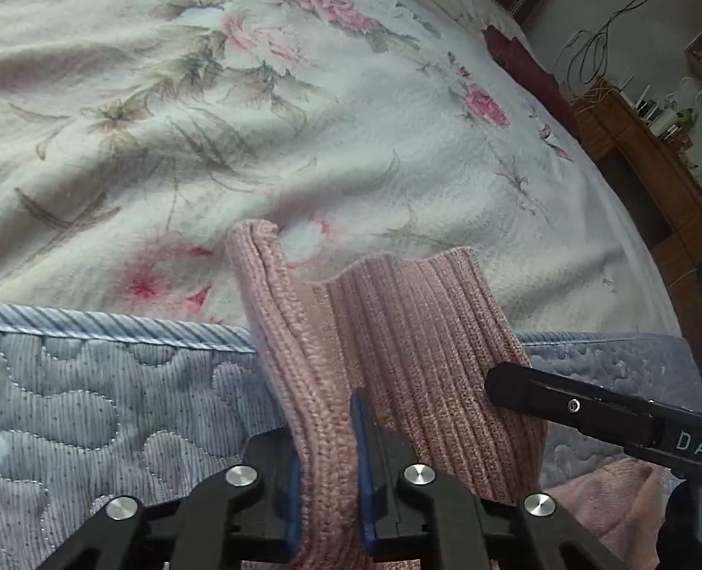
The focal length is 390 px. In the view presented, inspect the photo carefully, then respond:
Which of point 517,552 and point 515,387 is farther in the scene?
point 515,387

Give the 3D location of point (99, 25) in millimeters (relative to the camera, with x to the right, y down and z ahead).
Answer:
(-167, -180, 181)

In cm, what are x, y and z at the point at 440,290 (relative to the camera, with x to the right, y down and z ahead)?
(3.8, 0.2, 16.6)

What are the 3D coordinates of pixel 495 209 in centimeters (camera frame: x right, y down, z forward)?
(12.7, -6.6, 32.3)

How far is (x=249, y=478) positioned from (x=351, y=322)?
8.5 cm

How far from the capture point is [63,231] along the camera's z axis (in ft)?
0.408

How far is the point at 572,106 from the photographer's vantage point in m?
1.681

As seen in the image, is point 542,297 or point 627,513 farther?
point 542,297

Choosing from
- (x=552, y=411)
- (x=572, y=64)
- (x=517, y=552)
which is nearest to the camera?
(x=517, y=552)

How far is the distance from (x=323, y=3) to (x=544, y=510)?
1.664 feet

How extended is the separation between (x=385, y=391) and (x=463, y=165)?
0.258m

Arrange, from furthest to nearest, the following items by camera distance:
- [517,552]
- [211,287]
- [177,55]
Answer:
[177,55], [211,287], [517,552]

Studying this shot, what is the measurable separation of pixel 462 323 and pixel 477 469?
0.199 ft

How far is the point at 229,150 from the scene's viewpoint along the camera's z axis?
19.4cm

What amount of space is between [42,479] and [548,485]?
0.848ft

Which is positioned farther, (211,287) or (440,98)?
(440,98)

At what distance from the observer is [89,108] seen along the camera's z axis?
0.154 m

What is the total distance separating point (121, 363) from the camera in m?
0.117

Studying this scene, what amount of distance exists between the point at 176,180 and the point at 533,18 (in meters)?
1.837

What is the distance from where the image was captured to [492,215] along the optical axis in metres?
0.313

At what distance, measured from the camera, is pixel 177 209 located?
16.0cm

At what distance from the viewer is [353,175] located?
0.790ft

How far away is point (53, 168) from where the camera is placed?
12.5 cm
